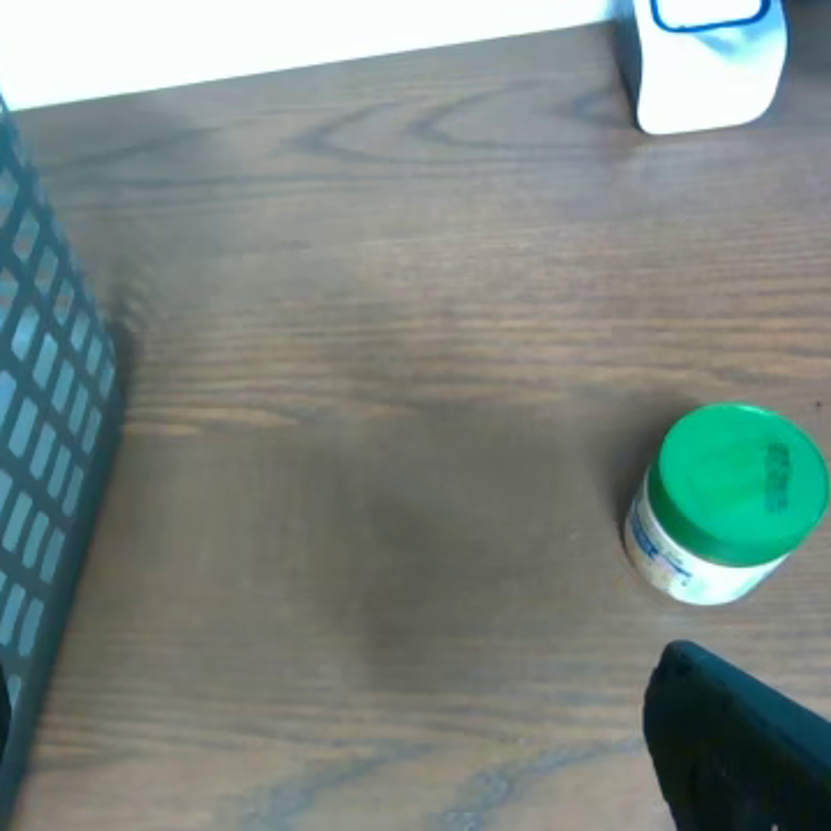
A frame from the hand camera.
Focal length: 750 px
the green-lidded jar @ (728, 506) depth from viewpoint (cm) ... 29.6
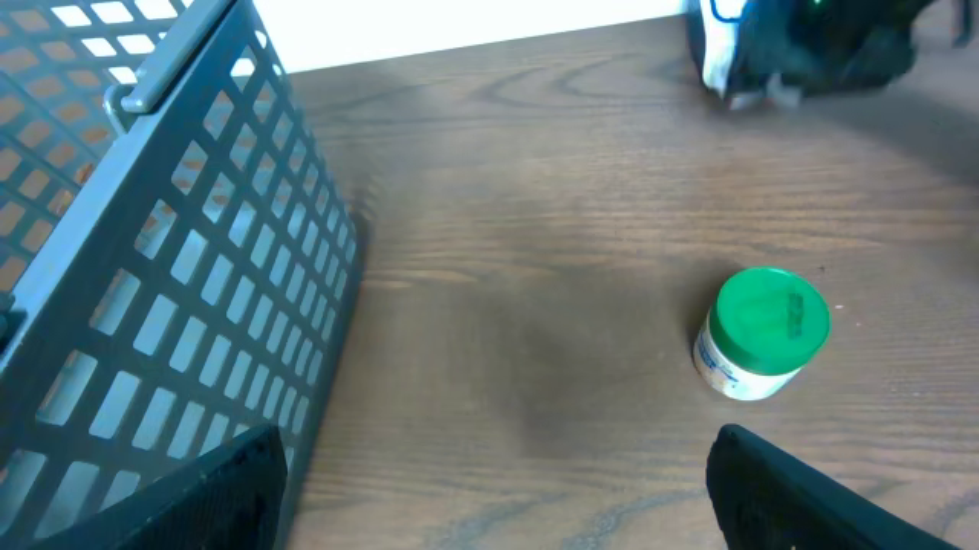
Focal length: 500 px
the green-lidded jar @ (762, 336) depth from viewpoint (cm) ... 29.6
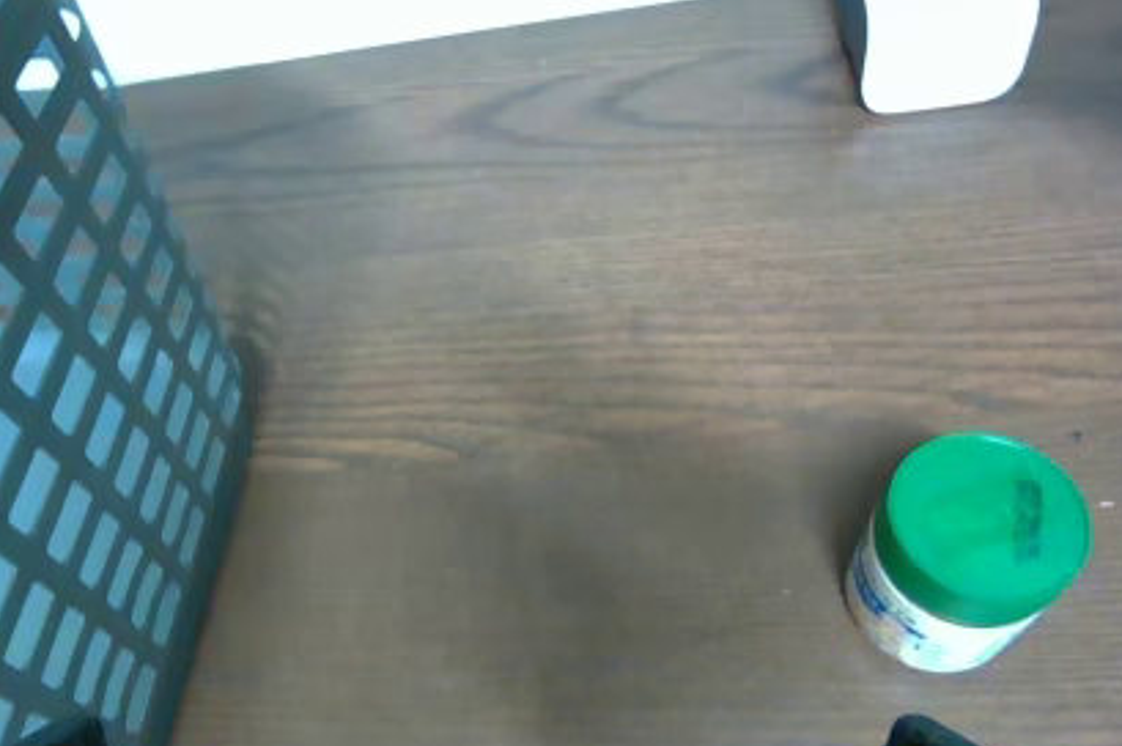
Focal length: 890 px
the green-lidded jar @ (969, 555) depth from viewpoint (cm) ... 29.7
